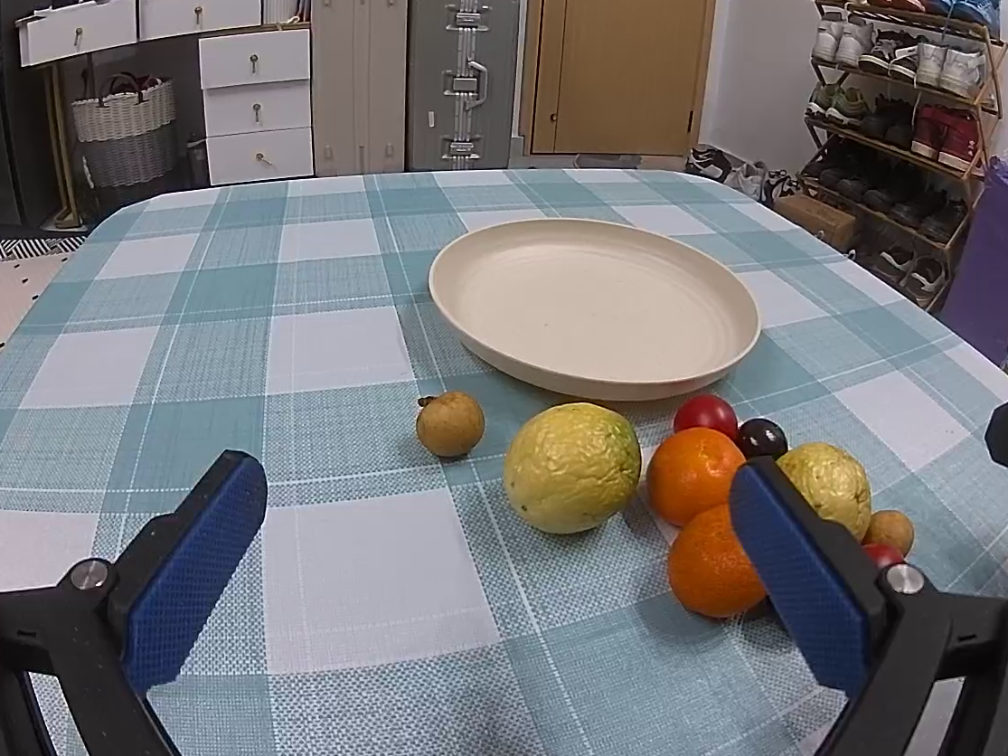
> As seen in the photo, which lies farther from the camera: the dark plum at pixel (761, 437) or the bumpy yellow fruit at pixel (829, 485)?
dark plum
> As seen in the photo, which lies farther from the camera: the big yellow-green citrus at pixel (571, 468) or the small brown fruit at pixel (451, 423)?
small brown fruit
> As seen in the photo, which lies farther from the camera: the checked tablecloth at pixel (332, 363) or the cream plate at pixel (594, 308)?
cream plate
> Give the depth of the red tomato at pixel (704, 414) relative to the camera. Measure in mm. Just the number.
285
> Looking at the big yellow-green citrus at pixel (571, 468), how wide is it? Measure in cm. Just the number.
6.1
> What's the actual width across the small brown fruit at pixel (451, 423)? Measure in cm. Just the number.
3.6
